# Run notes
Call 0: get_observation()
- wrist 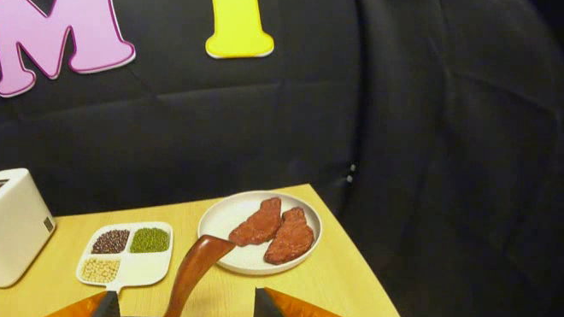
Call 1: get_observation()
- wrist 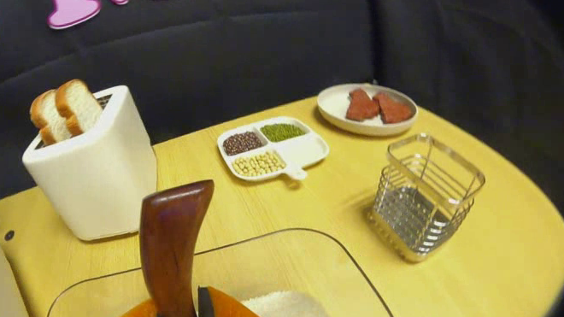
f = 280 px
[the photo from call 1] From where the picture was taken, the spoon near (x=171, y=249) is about three inches away.
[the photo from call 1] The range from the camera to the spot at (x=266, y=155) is seventeen inches.
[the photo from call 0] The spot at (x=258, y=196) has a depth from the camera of twenty inches.
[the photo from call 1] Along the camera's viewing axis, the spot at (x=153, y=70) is twenty-one inches out.
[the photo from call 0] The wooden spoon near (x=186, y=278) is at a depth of eight inches.
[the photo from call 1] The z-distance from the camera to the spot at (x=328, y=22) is twenty-nine inches.
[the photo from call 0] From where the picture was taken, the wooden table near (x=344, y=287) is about thirteen inches away.
